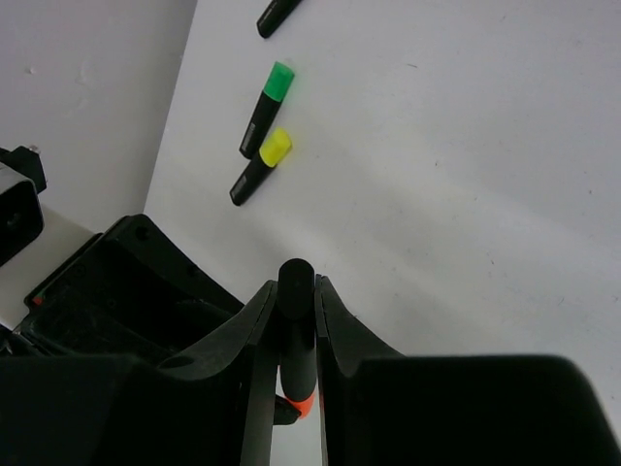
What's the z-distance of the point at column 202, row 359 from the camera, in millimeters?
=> Estimated at 72 millimeters.
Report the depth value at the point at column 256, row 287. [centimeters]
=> 42.0 centimeters, roughly.
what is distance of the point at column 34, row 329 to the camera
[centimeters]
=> Somewhere near 15.5 centimeters.
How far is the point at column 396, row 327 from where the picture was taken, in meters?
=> The point at column 396, row 327 sits about 0.298 meters away.
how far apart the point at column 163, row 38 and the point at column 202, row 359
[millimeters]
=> Roughly 640 millimeters.
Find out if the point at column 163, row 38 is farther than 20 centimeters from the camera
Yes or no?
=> yes
